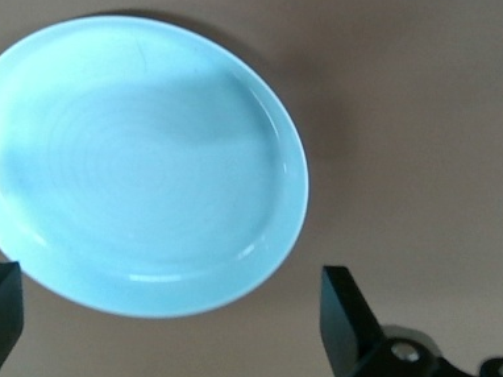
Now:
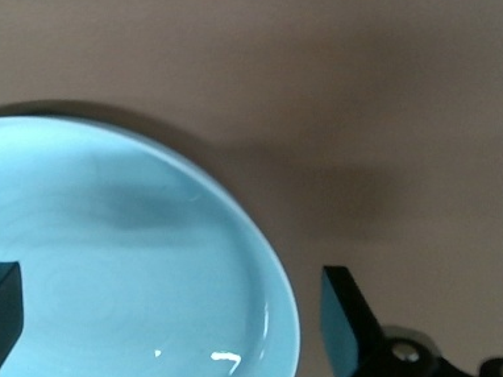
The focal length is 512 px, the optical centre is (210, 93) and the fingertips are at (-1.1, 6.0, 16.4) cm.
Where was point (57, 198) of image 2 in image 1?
[120, 99]
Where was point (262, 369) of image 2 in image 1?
[278, 223]
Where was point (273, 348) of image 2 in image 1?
[286, 203]
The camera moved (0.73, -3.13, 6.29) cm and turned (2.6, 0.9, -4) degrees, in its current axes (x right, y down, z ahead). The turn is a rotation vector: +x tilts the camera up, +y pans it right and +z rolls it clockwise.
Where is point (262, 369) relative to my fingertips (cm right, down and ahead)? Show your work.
Same point in image 1: (278, 223)
Lens distortion: small
Without the rotation = (278, 223) rotated by (-2.6, -0.9, 4) degrees = (261, 252)
Parallax in y = 252 − 369 = -117 px
Pixels from centre = 252 − 93 = 159 px
Depth = (focal length × move down − pixels from centre × move ahead) ÷ parallax = (512 × (-3.13) − 159 × 6.29) ÷ (-117) = (-1602.56 − 1000.11) ÷ (-117) = -2602.67 ÷ (-117) = 22.2 cm
Right of the camera = (x − centre x) × depth ÷ focal length = (262 − 210) × 22.2 ÷ 512 = 2.3 cm
Down from the camera = (y − centre y) × depth ÷ focal length = (369 − 93) × 22.2 ÷ 512 = 12.0 cm
Offset = (right, down, depth) − fingertips = (2.3, 12.0, 22.2) − (-1.1, 6.0, 16.4) = (3.4, 6.0, 5.8) cm
Between the fingers? no
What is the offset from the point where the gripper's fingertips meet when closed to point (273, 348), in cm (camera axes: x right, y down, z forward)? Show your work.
Same point in image 1: (286, 203)
Lens distortion: small
Without the rotation = (286, 203) rotated by (-2.6, -0.9, 4) degrees = (270, 232)
Parallax in y = 232 − 348 = -116 px
Pixels from centre = 232 − 93 = 139 px
Depth = (focal length × move down − pixels from centre × move ahead) ÷ parallax = (512 × (-3.13) − 139 × 6.29) ÷ (-116) = (-1602.56 − 874.31) ÷ (-116) = -2476.87 ÷ (-116) = 21.4 cm
Right of the camera = (x − centre x) × depth ÷ focal length = (273 − 210) × 21.4 ÷ 512 = 2.6 cm
Down from the camera = (y − centre y) × depth ÷ focal length = (348 − 93) × 21.4 ÷ 512 = 10.7 cm
Offset = (right, down, depth) − fingertips = (2.6, 10.7, 21.4) − (-1.1, 6.0, 16.4) = (3.7, 4.7, 5.0) cm
Between the fingers? no
